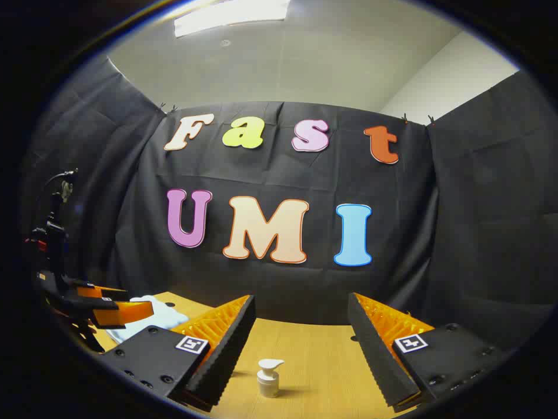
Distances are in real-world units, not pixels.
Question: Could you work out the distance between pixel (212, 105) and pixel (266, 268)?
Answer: 131.8cm

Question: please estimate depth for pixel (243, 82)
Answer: 224.5cm

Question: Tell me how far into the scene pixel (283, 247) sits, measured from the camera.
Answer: 81.2cm

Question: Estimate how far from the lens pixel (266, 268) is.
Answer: 80.0cm

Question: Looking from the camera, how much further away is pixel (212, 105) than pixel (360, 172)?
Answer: 28.4cm

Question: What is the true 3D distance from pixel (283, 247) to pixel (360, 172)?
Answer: 56.8cm

